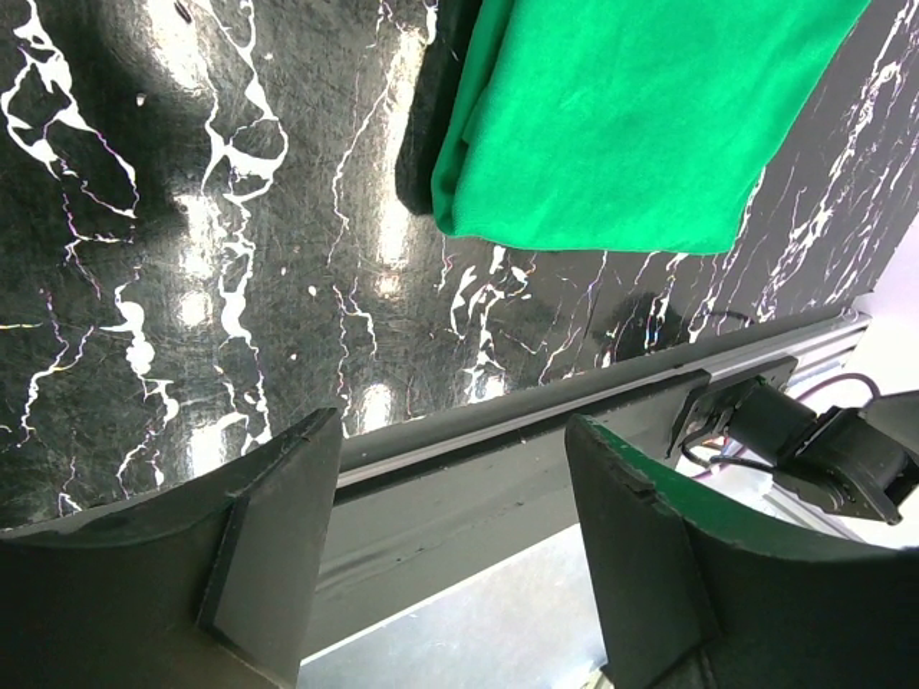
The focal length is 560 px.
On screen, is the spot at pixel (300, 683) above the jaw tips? No
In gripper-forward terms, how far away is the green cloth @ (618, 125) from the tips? Approximately 140 mm
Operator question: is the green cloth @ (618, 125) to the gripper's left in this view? No
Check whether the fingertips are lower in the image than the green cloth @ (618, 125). Yes
